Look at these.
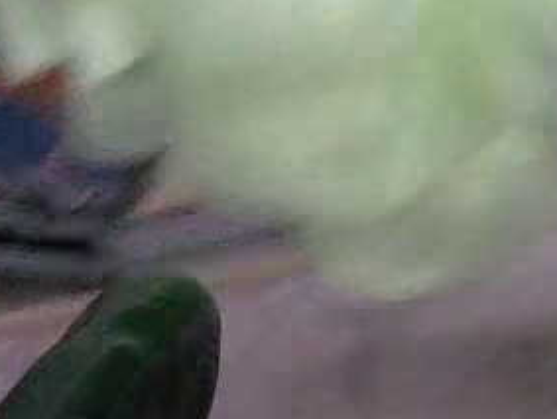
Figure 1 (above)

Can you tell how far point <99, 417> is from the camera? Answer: About 2.7 inches from the camera.
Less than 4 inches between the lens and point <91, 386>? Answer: Yes.
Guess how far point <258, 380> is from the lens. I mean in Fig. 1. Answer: 29.2 inches from the camera.
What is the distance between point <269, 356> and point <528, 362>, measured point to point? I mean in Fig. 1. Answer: approx 9.5 inches
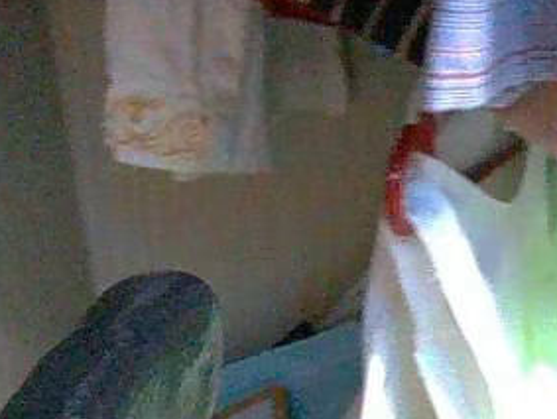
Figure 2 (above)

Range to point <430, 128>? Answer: Looks like 10.5 inches.
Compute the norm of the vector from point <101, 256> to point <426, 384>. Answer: Around 18.5 inches, point to point.
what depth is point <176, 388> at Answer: Depth: 3.4 inches.
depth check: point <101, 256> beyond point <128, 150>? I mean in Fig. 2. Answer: Yes.
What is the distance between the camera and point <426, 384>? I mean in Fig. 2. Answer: The depth is 12.0 inches.
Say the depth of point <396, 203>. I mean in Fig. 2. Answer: It's roughly 10.3 inches from the lens.
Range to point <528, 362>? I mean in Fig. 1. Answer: Maybe 24.7 inches.
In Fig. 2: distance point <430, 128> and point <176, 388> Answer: roughly 7.8 inches
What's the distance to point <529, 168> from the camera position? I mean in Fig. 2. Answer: 14.5 inches, roughly.
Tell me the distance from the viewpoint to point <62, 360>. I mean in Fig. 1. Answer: The depth is 3.0 inches.
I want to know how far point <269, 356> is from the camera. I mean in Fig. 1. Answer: It's roughly 29.2 inches from the lens.
